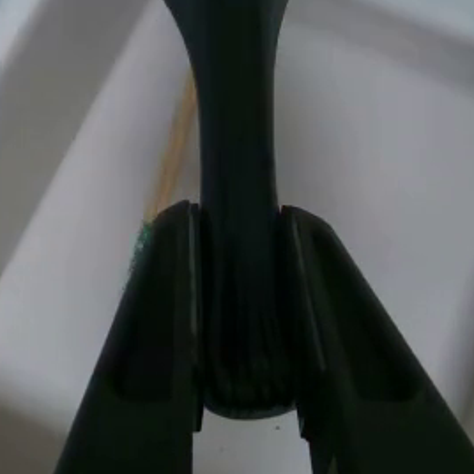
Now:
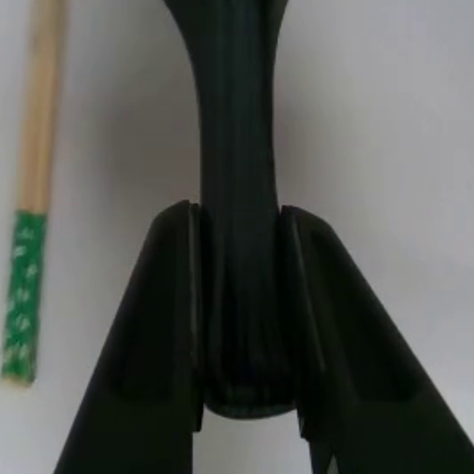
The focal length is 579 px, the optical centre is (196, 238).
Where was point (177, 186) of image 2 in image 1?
hidden
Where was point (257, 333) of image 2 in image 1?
on the gripper
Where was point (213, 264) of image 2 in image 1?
on the gripper
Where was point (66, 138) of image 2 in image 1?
[179, 184]
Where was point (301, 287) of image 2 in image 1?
on the gripper
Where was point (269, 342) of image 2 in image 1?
on the gripper
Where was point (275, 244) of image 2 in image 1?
on the gripper
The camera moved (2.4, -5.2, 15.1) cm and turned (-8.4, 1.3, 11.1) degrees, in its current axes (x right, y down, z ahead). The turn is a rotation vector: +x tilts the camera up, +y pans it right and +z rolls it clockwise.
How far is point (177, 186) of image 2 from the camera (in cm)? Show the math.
In image 1: hidden, so can't triangulate
Depth by eye ≈ 26.1 cm
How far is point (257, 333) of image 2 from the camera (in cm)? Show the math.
In image 1: it moves with the camera, so can't triangulate
Depth by eye ≈ 12.0 cm
